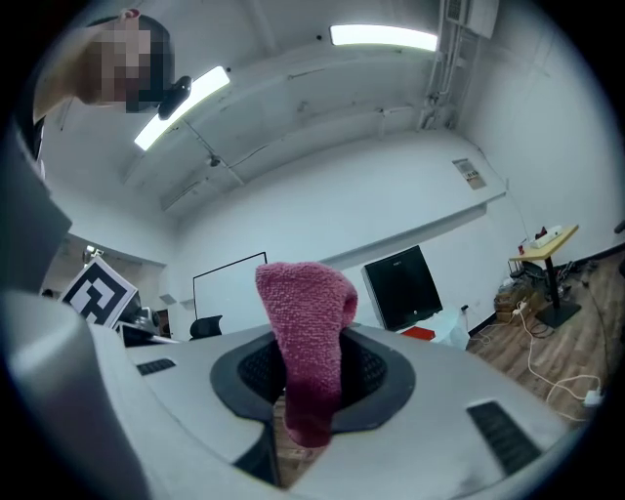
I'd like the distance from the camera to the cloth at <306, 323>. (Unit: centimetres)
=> 6.9 centimetres
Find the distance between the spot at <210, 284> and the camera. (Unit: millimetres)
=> 1538 millimetres
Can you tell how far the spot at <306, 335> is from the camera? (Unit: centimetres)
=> 6.7 centimetres
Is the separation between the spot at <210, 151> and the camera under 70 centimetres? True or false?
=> False
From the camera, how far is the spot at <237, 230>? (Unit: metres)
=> 1.847 metres
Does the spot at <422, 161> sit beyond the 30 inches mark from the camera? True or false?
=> True
